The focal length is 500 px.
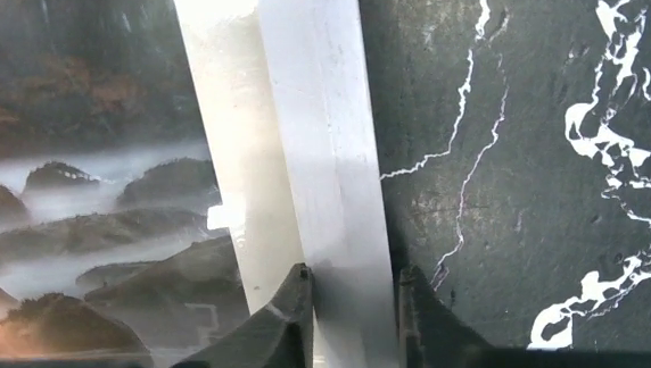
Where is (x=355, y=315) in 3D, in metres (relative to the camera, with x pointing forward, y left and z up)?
(0.150, -0.010, -0.041)

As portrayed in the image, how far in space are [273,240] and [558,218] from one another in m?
0.089

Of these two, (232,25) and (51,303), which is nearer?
(232,25)

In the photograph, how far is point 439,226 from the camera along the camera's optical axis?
0.150m

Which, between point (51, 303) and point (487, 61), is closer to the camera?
point (487, 61)

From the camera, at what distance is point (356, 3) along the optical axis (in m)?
0.130

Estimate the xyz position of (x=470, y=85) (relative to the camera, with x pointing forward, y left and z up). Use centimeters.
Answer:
(13.8, -4.1, 2.8)

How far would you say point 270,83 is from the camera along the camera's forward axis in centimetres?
13.7

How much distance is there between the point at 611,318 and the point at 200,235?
13.9cm

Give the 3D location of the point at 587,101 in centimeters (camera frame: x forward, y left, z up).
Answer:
(13.8, -7.7, 2.4)

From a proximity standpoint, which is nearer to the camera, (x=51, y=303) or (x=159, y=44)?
(x=159, y=44)

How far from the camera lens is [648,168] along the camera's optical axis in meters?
0.142

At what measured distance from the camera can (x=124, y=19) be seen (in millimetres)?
136

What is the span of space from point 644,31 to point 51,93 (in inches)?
6.42

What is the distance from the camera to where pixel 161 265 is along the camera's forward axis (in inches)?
6.06

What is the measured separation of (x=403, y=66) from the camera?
137 mm

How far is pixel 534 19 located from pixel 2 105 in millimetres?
144

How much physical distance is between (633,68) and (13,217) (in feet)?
0.599

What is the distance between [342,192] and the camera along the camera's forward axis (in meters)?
0.143

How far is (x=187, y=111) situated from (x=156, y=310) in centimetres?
6.3

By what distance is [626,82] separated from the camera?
0.445 ft
